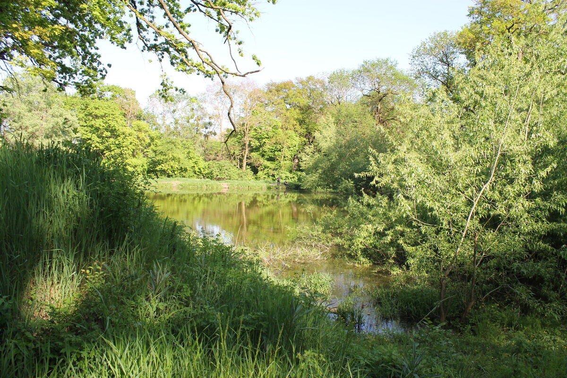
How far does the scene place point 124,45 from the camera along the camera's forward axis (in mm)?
7875

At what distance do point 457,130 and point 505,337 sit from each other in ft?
13.8

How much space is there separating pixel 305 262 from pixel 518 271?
19.5 feet

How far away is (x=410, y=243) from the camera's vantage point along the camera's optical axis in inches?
395

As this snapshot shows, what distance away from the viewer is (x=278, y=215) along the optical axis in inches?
856

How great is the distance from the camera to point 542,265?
710 cm

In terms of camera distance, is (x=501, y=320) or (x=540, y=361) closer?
(x=540, y=361)

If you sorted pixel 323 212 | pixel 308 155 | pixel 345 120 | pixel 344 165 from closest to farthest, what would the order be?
pixel 323 212
pixel 344 165
pixel 345 120
pixel 308 155

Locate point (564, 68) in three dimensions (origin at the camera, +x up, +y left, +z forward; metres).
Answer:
(2.97, -6.92, 8.96)

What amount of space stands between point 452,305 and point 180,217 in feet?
47.5

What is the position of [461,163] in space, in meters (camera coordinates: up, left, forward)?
(0.53, -3.68, 7.53)

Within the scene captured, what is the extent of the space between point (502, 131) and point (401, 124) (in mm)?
13121

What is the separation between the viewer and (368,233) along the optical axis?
11359mm

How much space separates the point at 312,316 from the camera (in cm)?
371

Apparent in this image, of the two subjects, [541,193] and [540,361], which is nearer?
[540,361]

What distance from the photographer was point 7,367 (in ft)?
7.20

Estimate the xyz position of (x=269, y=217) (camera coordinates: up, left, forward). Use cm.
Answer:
(-160, 80, 2080)

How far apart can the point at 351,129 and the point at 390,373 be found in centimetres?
2958

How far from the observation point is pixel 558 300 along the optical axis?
22.9 ft

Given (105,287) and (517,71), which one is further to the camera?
(517,71)

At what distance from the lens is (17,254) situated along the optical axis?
10.0ft

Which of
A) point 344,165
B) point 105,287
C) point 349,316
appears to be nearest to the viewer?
point 105,287

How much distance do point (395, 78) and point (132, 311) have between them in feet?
110
